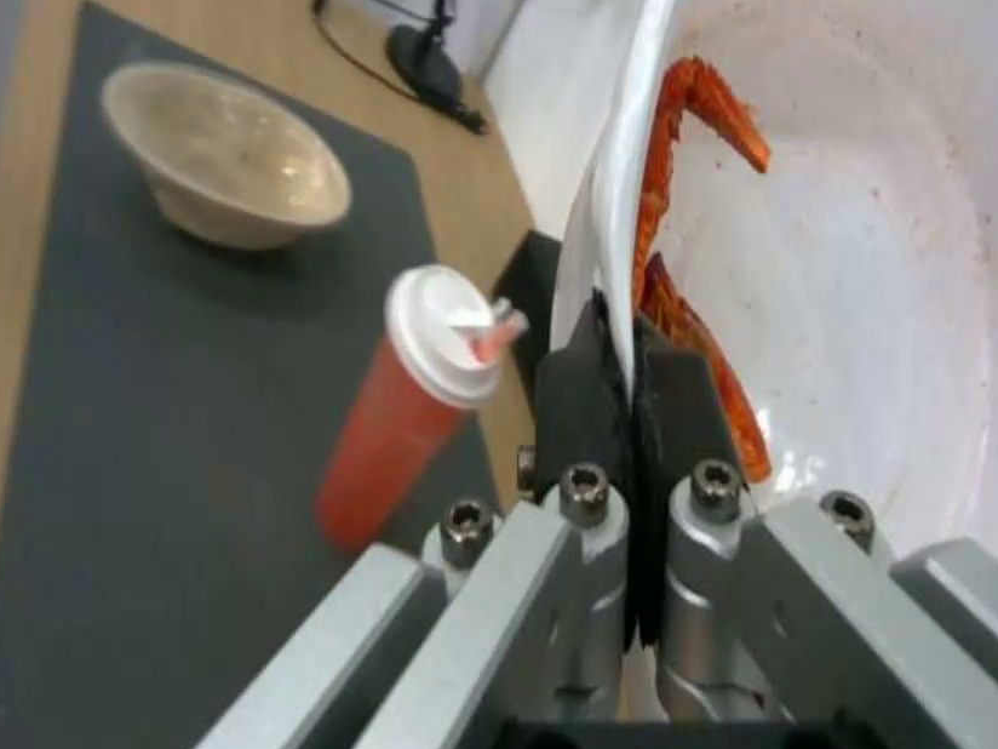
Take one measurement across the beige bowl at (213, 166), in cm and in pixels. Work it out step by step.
Actual span ≈ 14.5 cm
Endpoints: (176, 223), (261, 95)
Span in the image = √((261 - 176)² + (223 - 95)²) = 154 px
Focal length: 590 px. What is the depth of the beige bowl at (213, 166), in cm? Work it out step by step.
Depth = focal length × actual span / span in the image = 590 × 14.5 / 154 = 55.6 cm
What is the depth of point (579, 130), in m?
0.974
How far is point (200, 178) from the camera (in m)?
0.581
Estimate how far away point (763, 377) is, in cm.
21.0
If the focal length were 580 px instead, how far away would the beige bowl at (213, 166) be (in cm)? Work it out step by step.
Depth = focal length × actual span / span in the image = 580 × 14.5 / 154 = 54.6 cm
